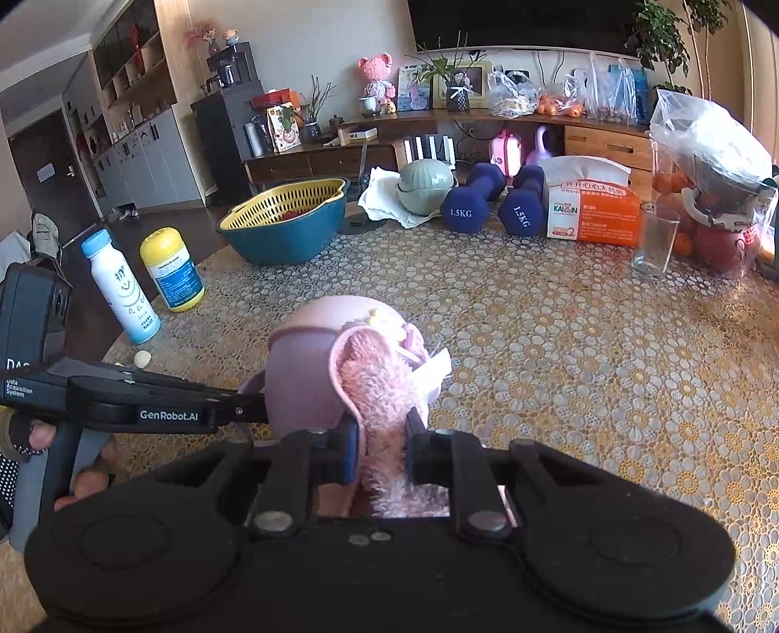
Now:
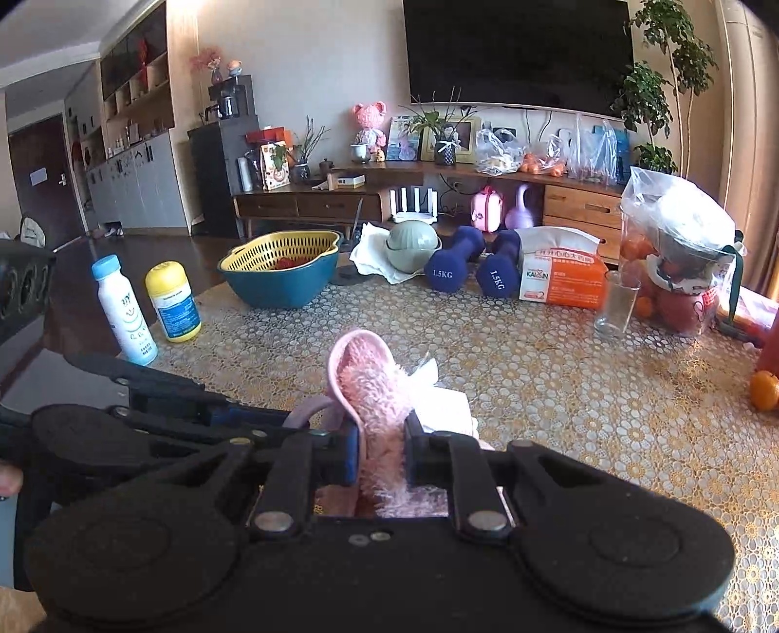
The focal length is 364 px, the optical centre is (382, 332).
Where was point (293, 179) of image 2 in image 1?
[304, 139]
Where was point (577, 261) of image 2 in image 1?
[608, 194]
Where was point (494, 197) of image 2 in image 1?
[513, 141]
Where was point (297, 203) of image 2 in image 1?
[310, 162]
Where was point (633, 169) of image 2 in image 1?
[661, 93]
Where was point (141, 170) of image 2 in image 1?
[149, 149]
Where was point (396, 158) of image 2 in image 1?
[407, 107]
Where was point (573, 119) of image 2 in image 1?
[587, 59]
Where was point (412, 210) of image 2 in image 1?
[428, 157]
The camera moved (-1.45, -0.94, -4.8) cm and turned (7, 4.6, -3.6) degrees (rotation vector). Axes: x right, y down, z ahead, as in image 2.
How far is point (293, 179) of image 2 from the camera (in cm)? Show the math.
In image 1: (304, 139)
Lens distortion: too large to triangulate
Estimated depth: about 228.4 cm
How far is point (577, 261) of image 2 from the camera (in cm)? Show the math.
In image 1: (608, 194)
Lens distortion: too large to triangulate
Estimated depth: about 45.9 cm
